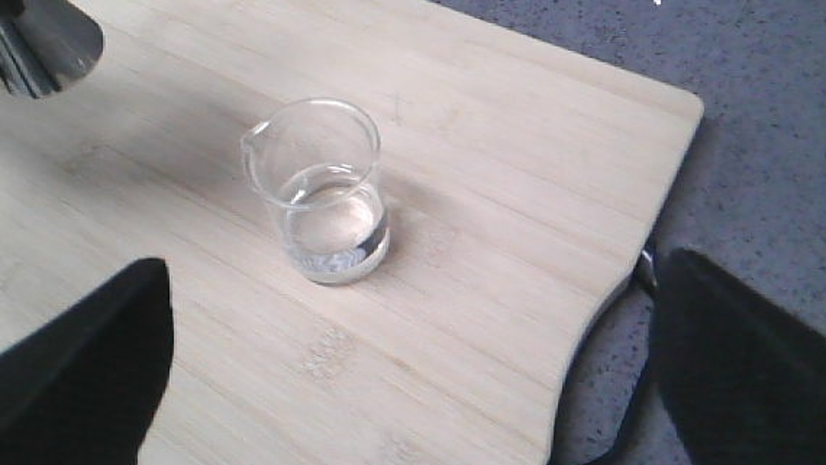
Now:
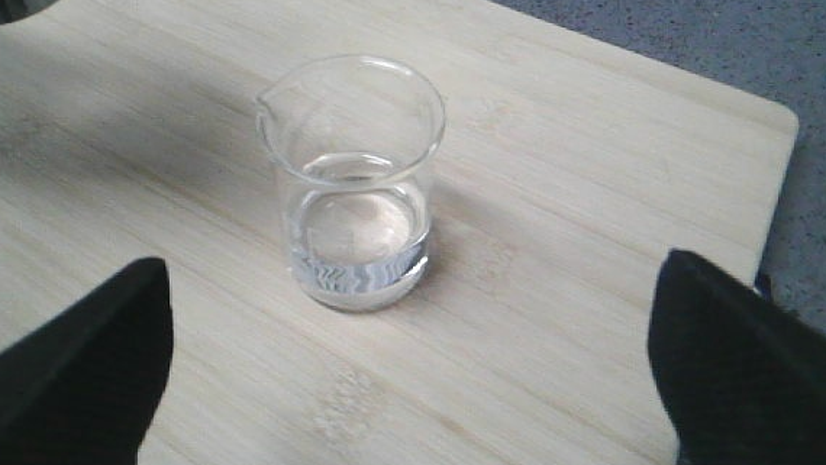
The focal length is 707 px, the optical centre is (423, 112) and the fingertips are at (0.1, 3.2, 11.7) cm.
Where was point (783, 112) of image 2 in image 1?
[691, 100]
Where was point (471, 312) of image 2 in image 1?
[421, 281]
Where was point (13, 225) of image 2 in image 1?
[84, 229]
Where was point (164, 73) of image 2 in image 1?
[185, 95]
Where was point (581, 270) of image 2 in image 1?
[506, 244]
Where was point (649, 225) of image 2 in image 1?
[564, 205]
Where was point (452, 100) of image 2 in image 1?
[416, 106]
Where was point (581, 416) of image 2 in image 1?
[495, 355]
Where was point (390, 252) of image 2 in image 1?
[359, 239]
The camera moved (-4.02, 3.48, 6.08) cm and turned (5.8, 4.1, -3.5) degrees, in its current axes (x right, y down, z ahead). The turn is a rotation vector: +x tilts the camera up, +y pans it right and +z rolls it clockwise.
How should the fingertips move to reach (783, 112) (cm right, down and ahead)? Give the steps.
Same point in image 1: (691, 100)
Lens distortion: small
Without the rotation = (691, 100) rotated by (-5.8, -4.1, 3.5) degrees = (634, 186)
Parallax in x = 634 - 783 = -149 px
Pixels from centre = 634 - 423 = 211 px
Depth = (focal length * move right - pixels from centre * move ahead) / parallax = (707 * (-4.02) - 211 * 6.08) / (-149) = (-2842.14 - 1282.88) / (-149) = -4125.02 / (-149) = 27.7 cm
Right of the camera = (x - centre x) * depth / focal length = (783 - 423) * 27.7 / 707 = 14.1 cm
Down from the camera = (y - centre y) * depth / focal length = (112 - 112) * 27.7 / 707 = 0.0 cm
From the fingertips = (right, down, depth) - fingertips = (14.1, 0.0, 27.7) - (0.1, 3.2, 11.7) = (14.0, -3.2, 16.0) cm
Would the fingertips close on that exact spot? no
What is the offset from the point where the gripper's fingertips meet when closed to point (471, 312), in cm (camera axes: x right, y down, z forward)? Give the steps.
Same point in image 1: (421, 281)
Lens distortion: small
Without the rotation = (421, 281) rotated by (-5.8, -4.1, 3.5) degrees = (357, 357)
Parallax in x = 357 - 471 = -114 px
Pixels from centre = 357 - 423 = -66 px
Depth = (focal length * move right - pixels from centre * move ahead) / parallax = (707 * (-4.02) - (-66) * 6.08) / (-114) = (-2842.14 - (-401.28)) / (-114) = -2440.86 / (-114) = 21.4 cm
Right of the camera = (x - centre x) * depth / focal length = (471 - 423) * 21.4 / 707 = 1.5 cm
Down from the camera = (y - centre y) * depth / focal length = (312 - 112) * 21.4 / 707 = 6.1 cm
From the fingertips = (right, down, depth) - fingertips = (1.5, 6.1, 21.4) - (0.1, 3.2, 11.7) = (1.4, 2.9, 9.7) cm
Would the fingertips close on that exact spot? no
